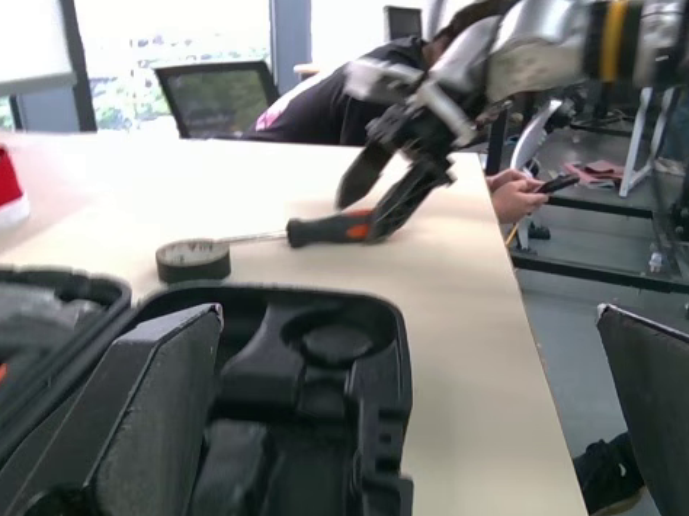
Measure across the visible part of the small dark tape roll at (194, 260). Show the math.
Actual size ≈ 4.6 cm
Edge pixels: (157, 264), (230, 257)
Size in pixels = √((230 - 157)² + (264 - 257)²) = 73 px
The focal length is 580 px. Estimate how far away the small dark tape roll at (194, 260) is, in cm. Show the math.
Distance = focal length × actual size / size in pixels = 580 × 4.6 / 73 = 36.5 cm
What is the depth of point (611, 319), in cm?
10.1
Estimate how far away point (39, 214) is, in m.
0.483
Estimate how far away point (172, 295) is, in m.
0.299
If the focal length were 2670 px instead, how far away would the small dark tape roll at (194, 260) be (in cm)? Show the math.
Distance = focal length × actual size / size in pixels = 2670 × 4.6 / 73 = 168.2 cm
